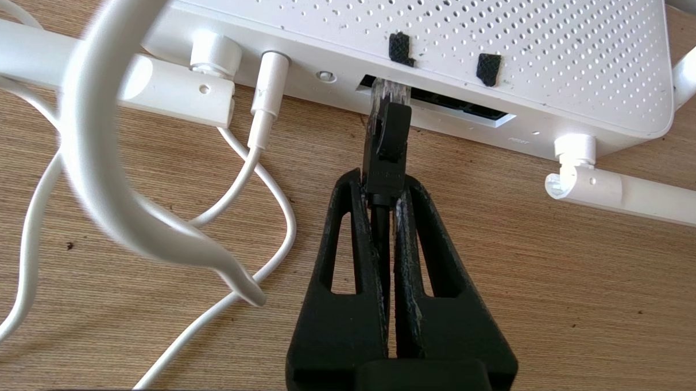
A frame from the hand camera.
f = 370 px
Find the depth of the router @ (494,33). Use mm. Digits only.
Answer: 127
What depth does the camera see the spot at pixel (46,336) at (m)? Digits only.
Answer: 0.106
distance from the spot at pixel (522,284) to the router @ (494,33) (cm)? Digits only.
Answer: 9.8
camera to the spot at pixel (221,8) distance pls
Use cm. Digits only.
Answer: 10.5
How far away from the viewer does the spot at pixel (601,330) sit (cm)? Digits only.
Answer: 15.9
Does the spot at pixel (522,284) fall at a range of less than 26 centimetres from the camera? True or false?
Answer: true
